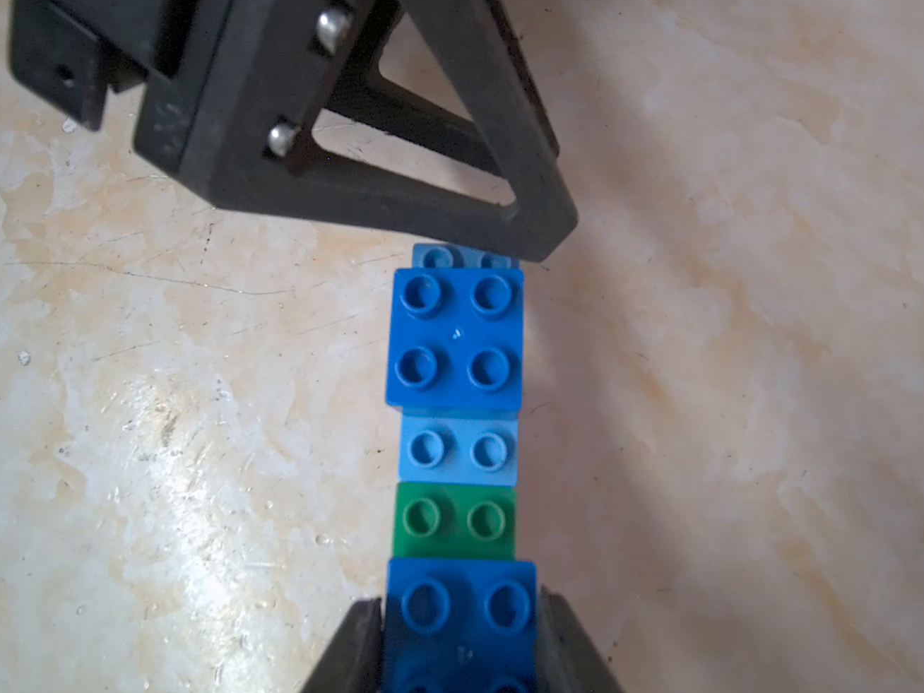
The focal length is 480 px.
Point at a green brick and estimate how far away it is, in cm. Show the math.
Location: (455, 522)
Edges: (395, 519), (514, 523)
Size in pixels = √((514 - 395)² + (523 - 519)²) = 119 px
Real size ≈ 2.6 cm
Distance = focal length · real size / size in pixels = 480 · 2.6 / 119 = 10.5 cm
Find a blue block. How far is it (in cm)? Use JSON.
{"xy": [460, 625], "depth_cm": 9.2}
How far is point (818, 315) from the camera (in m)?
0.216
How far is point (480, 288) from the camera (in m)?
0.112
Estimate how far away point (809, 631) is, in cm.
18.1
